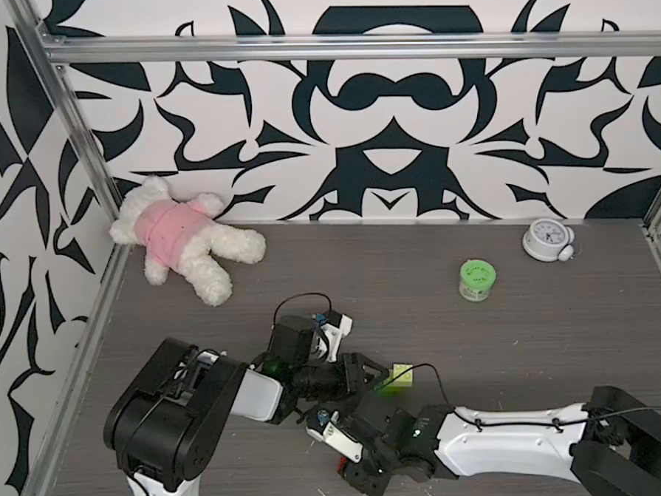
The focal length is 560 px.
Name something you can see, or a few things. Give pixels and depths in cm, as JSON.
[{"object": "green lidded jar", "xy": [477, 276], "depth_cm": 108.0}, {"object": "white plush toy pink shirt", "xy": [174, 233], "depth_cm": 108.0}, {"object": "small white alarm clock", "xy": [549, 239], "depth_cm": 115.6}]
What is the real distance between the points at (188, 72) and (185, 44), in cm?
6.0
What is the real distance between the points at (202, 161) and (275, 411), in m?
0.627
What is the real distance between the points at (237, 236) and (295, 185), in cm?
17.2
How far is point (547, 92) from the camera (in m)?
1.044
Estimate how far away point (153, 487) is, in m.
0.547
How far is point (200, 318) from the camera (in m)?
1.075
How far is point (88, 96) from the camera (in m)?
1.035
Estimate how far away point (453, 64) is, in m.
0.985
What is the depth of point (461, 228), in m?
1.257
